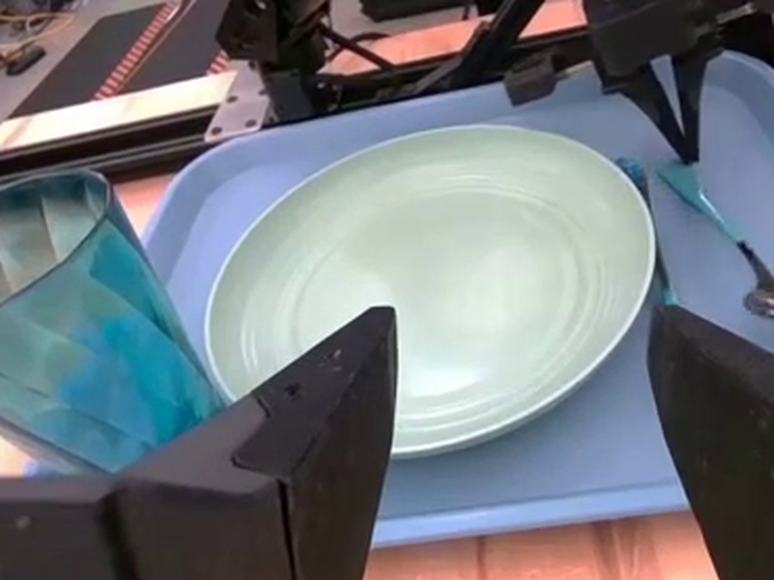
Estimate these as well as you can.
1. Checking: how far is the plate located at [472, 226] from my camera right now in cm? Leave out the unit.
42.3
2. The gripper must shift which way to line up with the cup located at [13, 303], left or right?
left
3. Are the gripper and the plate aligned to within 4cm? Return a boolean.
false
4. From the tips of the fingers, how far forward along the approach axis is the cup located at [13, 303] in cm? Leave out the unit.
9.6
